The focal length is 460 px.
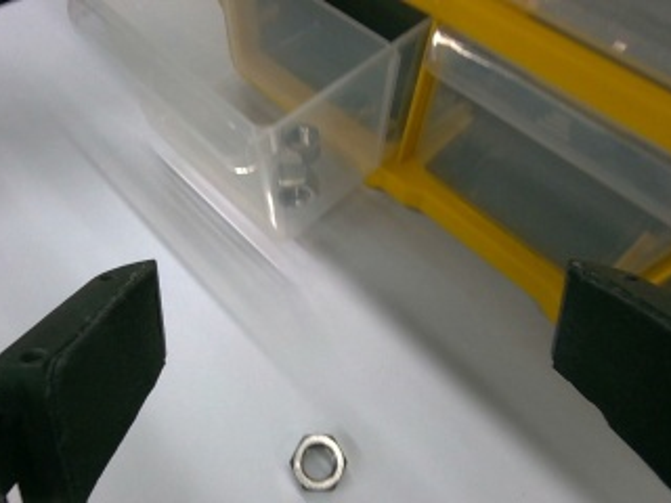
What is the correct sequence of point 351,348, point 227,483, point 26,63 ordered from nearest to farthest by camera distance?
point 227,483 < point 351,348 < point 26,63

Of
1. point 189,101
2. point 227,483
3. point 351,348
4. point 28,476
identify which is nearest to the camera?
point 28,476

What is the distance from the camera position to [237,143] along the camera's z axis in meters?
0.149

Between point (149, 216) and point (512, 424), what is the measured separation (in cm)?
20.9

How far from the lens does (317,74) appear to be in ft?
0.738

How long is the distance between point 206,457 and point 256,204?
0.358 feet

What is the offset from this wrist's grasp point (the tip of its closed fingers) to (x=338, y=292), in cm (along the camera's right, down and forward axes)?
(-0.3, 1.2, 11.8)

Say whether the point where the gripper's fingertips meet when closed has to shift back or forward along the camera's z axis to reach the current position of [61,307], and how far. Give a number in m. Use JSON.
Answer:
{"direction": "back", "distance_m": 0.040}

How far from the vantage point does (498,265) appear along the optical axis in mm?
228

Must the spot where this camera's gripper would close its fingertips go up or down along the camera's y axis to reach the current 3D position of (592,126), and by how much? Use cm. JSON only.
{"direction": "up", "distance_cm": 4.9}

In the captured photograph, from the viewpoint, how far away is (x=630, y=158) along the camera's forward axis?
5.83 inches

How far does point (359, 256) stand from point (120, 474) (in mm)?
147

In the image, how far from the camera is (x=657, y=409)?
0.073 meters

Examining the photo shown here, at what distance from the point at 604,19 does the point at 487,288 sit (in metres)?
0.131

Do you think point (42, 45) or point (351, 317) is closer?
point (351, 317)

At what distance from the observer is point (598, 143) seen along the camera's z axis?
0.500 ft

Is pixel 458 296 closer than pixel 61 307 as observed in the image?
No

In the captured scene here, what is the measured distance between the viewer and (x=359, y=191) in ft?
0.863

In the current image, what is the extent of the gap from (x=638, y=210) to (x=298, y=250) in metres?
0.149

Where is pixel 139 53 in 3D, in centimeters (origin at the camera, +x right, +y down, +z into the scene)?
(-7.3, -7.4, 16.6)

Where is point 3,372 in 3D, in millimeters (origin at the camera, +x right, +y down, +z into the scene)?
(-43, 16, 57)

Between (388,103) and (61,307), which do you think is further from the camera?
(388,103)

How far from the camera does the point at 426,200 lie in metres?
0.237

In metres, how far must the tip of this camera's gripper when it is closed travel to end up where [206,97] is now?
0.086

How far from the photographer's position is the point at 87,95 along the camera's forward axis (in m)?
0.292

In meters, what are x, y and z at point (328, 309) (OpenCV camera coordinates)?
(-0.004, 0.028, 0.225)

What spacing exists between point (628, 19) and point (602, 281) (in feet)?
0.314
